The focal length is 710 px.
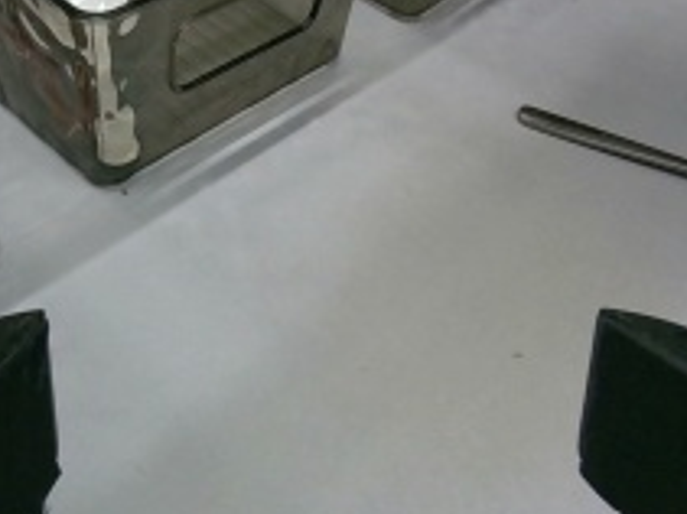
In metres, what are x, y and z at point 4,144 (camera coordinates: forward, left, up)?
(0.278, 0.139, 0.046)

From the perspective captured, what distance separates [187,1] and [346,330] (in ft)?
0.415

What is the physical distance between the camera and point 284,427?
225 mm

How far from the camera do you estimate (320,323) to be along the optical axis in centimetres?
25.4

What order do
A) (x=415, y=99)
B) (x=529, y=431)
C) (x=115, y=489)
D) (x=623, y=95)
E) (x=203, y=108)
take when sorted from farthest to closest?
1. (x=623, y=95)
2. (x=415, y=99)
3. (x=203, y=108)
4. (x=529, y=431)
5. (x=115, y=489)

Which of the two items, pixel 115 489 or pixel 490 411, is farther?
pixel 490 411

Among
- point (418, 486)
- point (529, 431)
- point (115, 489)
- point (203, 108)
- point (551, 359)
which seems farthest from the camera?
point (203, 108)

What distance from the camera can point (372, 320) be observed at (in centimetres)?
26.0

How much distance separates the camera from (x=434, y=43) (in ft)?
1.254

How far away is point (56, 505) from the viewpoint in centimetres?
19.3

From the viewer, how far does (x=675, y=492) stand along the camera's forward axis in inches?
3.24

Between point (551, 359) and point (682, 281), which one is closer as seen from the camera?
point (551, 359)

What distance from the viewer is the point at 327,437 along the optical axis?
226mm

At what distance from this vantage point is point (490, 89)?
366 mm

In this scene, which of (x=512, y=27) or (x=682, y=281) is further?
(x=512, y=27)

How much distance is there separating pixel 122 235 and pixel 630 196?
224 mm

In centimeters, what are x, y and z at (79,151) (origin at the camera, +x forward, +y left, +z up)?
(26.5, 10.2, 4.1)

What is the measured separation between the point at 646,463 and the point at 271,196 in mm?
219

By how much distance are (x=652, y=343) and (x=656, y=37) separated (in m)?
0.395

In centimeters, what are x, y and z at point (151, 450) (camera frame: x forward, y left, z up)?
(21.0, 6.0, -6.0)

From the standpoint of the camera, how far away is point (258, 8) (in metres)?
0.368

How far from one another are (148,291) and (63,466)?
0.230 feet

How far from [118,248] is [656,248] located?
22.2 cm
